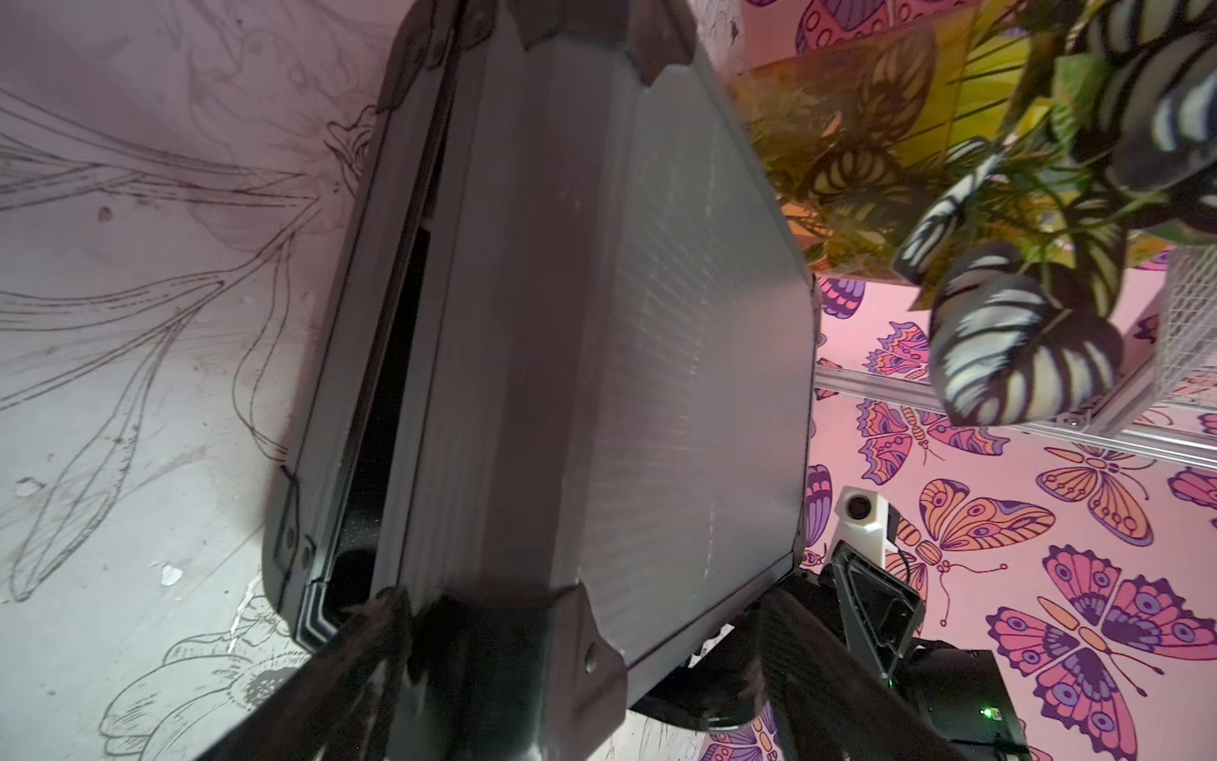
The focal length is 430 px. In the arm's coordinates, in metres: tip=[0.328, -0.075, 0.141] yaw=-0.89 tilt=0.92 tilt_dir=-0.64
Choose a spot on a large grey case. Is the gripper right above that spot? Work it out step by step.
Large grey case: pixel (598, 167)
Where the gripper would land: (587, 612)
Offset right in the image: about 0.024 m
Offset up in the image: about 0.090 m
Image right, in the arm's axes = (cos(yaw), sin(yaw)) = (cos(-0.89), sin(-0.89)) = (0.629, -0.777)
Image up, in the arm's axes = (-sin(yaw), cos(yaw)) = (0.777, 0.629)
Move = offset right * image right + offset up * image up = 0.024 * (0.629, -0.777) + 0.090 * (0.777, 0.629) = (0.085, 0.038) m
New position = tip + move = (0.328, -0.075) + (0.085, 0.038) = (0.413, -0.037) m
Length of the move = sqrt(0.085^2 + 0.038^2) = 0.093 m
Lined up (within 0.02 m)? 0.093 >= 0.02, so no
